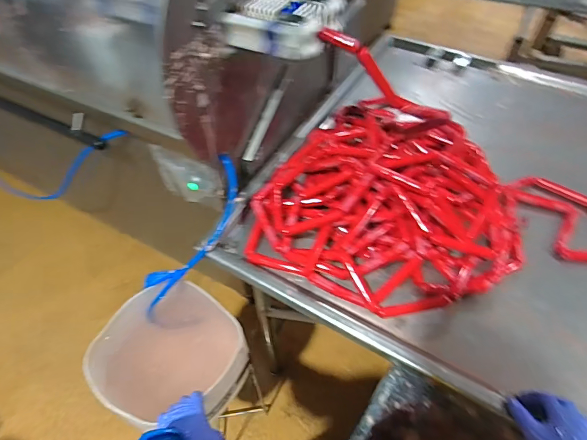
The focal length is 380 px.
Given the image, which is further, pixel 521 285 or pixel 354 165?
pixel 354 165

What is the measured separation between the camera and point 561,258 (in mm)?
852

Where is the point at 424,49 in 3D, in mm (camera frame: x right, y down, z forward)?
(476, -623, 1393)

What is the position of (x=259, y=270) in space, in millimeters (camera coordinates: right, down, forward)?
(-75, 110, 826)

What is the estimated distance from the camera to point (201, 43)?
2.176ft

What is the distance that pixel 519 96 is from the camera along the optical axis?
1.32m

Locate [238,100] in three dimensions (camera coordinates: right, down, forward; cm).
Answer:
(-12.3, -26.5, 84.1)

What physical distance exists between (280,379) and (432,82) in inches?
49.68

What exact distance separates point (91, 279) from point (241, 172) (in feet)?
3.85

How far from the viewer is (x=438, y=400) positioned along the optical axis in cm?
87.6

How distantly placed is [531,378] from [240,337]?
1.887ft

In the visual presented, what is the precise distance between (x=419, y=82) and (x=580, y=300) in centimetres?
91.4

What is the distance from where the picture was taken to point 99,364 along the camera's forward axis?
79.6 centimetres

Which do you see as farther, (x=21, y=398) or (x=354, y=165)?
(x=21, y=398)

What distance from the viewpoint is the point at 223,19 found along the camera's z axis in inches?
26.87

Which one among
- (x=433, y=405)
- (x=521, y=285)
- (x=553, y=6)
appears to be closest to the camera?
(x=521, y=285)

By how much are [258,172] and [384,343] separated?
0.53 meters

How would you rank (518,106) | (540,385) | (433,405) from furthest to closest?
1. (518,106)
2. (433,405)
3. (540,385)

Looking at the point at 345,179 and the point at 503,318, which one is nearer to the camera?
the point at 503,318

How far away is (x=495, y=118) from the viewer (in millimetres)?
1379

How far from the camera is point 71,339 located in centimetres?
163.6

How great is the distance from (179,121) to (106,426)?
138.9cm

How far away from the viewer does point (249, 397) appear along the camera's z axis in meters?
1.43
